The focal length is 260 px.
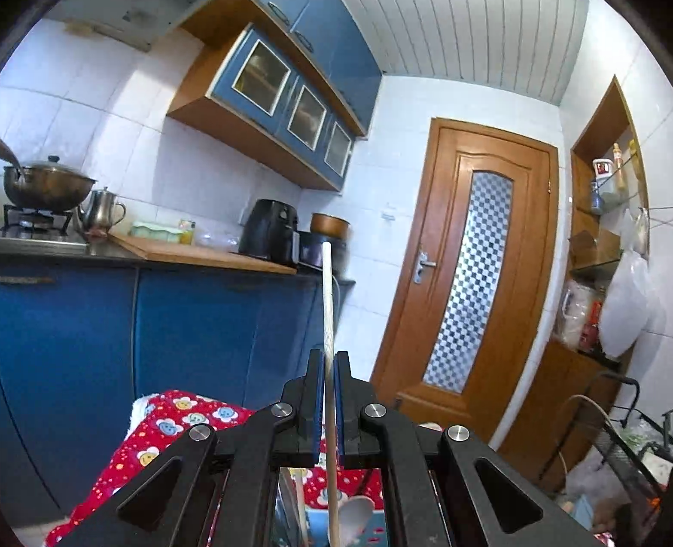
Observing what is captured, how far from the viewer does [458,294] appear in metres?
1.36

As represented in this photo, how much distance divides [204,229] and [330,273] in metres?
1.20

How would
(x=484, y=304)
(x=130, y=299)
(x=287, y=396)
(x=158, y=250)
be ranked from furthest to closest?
(x=484, y=304) → (x=158, y=250) → (x=130, y=299) → (x=287, y=396)

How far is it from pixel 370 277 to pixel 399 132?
3.214 feet

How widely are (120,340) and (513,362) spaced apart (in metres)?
1.70

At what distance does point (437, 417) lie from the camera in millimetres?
1305

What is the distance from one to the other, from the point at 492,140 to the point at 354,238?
111.5cm

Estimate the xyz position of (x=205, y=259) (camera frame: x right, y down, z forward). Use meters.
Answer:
(-0.327, -0.038, 0.605)

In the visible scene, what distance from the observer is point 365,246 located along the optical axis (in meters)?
1.59

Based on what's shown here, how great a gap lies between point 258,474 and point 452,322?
1488 mm

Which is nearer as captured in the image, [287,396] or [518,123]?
[287,396]

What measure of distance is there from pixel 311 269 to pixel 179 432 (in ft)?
3.59

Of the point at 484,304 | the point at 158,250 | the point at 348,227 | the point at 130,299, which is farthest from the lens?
the point at 348,227

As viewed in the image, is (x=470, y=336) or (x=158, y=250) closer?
(x=158, y=250)

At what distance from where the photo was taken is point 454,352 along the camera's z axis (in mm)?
1341

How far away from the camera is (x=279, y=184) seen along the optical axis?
5.100 ft

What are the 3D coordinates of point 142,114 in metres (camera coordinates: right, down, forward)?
(-0.745, -0.638, 0.683)

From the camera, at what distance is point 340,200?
166.8 centimetres

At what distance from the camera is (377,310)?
60.25 inches

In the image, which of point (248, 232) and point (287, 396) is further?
point (248, 232)

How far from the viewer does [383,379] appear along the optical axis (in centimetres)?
147.8

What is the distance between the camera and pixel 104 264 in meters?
0.38

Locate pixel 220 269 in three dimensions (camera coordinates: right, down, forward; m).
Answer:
(-0.323, -0.014, 0.689)
